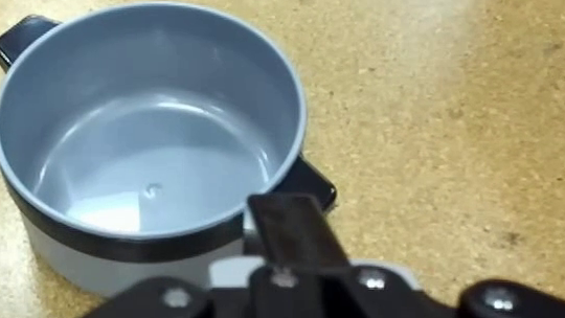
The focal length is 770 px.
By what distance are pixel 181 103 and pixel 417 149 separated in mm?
113

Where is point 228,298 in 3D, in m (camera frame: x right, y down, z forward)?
(-0.009, 0.024, 0.132)

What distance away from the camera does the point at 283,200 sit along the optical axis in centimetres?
16.7

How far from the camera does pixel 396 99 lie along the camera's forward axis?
392mm

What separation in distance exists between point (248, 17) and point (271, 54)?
103 millimetres

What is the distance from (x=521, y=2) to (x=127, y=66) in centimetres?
22.4

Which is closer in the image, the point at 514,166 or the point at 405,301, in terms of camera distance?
the point at 405,301

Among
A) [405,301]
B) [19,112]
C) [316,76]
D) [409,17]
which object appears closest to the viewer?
[405,301]

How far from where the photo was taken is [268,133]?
0.351 meters

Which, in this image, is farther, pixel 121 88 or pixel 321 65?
pixel 321 65

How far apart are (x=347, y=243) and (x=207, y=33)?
110 mm

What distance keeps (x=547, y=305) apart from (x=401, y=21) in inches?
12.48

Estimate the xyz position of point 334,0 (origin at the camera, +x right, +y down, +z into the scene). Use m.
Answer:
(0.027, -0.088, 0.436)

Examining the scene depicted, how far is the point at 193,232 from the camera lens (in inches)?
10.24

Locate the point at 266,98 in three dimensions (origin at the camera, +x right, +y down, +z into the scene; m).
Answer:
(-0.008, -0.027, 0.342)

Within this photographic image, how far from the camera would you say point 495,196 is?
359mm

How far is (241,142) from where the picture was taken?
361mm

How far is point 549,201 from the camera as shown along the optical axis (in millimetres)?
359

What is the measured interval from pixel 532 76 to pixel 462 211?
0.096 meters

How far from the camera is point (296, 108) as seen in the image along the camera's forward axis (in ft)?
1.007

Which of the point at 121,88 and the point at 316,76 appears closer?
the point at 121,88

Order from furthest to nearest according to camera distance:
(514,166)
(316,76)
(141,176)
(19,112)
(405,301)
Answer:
(316,76), (514,166), (141,176), (19,112), (405,301)

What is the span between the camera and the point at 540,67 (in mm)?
413
